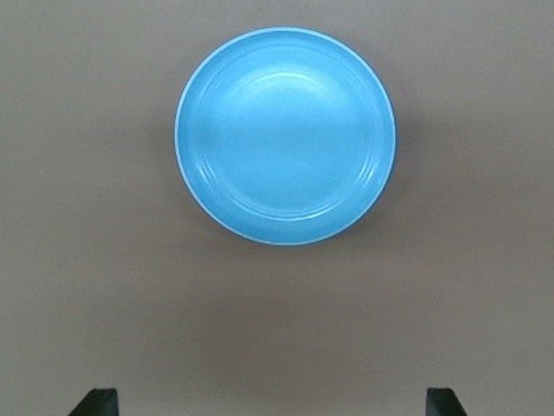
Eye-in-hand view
To fit around the blue plate @ x=285, y=125, the fingers should spread 198 millimetres.
The blue plate @ x=285, y=125 has a depth from the camera of 484 millimetres.
